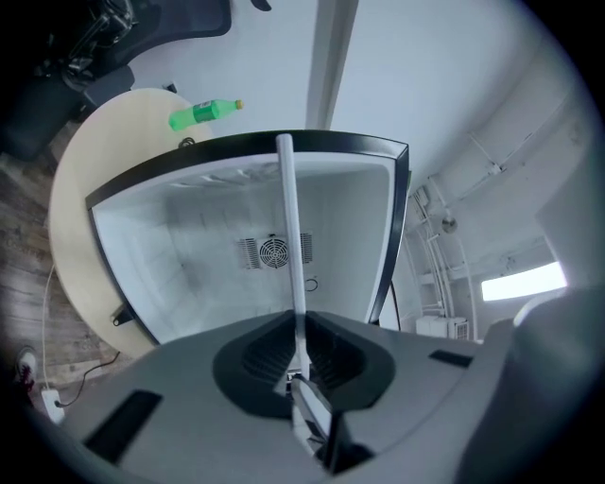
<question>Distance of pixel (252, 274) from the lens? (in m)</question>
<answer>0.382</answer>
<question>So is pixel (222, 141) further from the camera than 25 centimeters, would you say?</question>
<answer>No.</answer>
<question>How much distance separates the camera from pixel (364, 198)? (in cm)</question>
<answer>17.5</answer>
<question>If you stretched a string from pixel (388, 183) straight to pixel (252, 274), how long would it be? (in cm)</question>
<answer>37.2</answer>
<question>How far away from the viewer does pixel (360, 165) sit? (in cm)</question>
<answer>13.6</answer>
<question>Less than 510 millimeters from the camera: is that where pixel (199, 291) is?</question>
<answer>Yes.</answer>
